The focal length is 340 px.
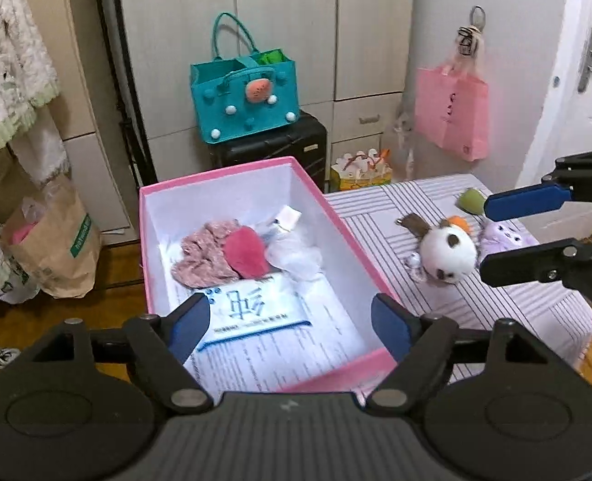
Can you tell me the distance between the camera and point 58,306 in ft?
3.551

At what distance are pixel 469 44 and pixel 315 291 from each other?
36.98 inches

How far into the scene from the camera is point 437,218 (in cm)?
51.3

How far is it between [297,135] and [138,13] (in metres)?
0.591

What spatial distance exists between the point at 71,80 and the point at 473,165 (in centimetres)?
135.6

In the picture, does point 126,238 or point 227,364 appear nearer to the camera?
point 227,364

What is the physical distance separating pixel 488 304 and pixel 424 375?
39.9 cm

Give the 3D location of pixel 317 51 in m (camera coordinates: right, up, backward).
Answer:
(0.074, 0.629, -1.015)

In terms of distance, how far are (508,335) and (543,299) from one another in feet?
1.406

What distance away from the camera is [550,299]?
387 mm

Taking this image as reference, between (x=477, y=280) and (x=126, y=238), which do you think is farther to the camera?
(x=126, y=238)

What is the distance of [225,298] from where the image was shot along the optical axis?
37.5 cm

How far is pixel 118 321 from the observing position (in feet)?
3.543

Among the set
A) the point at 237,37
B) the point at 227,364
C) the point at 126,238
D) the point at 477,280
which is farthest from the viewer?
the point at 126,238

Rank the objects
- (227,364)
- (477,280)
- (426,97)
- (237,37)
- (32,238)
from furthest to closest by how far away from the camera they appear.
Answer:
(426,97)
(237,37)
(32,238)
(477,280)
(227,364)

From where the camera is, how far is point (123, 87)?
980 millimetres

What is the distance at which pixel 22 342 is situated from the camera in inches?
37.06

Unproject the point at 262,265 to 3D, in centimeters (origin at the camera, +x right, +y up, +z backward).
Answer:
(-3.8, -2.8, -39.0)

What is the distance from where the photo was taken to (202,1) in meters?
0.762

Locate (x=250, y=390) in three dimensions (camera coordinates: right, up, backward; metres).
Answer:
(-0.045, -0.150, -0.317)

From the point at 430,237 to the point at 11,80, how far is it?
1.000m

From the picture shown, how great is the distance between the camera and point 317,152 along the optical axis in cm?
102.9

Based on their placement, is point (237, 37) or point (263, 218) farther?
point (237, 37)
